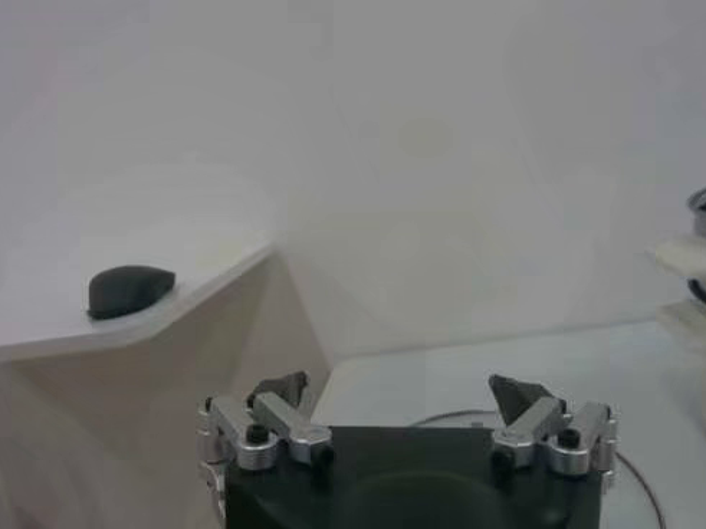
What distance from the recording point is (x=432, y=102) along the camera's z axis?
0.635 metres

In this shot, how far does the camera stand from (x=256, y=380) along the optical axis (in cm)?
81.5

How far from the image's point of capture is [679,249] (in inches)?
14.05

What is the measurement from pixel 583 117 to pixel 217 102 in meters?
0.505

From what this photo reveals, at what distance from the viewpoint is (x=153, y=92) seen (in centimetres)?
70.3

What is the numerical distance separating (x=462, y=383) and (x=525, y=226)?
237 millimetres

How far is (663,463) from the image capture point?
404mm

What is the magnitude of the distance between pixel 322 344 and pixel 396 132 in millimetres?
349

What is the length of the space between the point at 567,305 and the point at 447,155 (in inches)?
11.03

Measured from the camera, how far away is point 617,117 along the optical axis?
596 millimetres

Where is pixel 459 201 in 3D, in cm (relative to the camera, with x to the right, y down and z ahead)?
(15.2, -8.9, 66.5)

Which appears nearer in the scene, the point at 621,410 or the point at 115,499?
the point at 621,410

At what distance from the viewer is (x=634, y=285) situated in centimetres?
64.9

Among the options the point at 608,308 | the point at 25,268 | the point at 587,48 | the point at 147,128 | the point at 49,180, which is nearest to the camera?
the point at 587,48

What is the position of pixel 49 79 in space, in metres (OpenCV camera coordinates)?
(-0.448, -0.273, 0.725)

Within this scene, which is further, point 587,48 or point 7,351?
point 587,48

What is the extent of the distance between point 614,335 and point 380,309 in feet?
1.107

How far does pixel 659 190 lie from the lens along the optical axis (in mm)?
610

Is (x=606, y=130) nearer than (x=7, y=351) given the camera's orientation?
No

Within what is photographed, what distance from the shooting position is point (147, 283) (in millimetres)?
490

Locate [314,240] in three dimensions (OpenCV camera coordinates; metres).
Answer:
(-0.057, -0.036, 0.722)

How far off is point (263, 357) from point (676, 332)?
0.601 m

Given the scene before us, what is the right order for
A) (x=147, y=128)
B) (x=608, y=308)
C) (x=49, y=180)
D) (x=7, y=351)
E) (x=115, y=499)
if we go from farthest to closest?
1. (x=115, y=499)
2. (x=49, y=180)
3. (x=147, y=128)
4. (x=608, y=308)
5. (x=7, y=351)
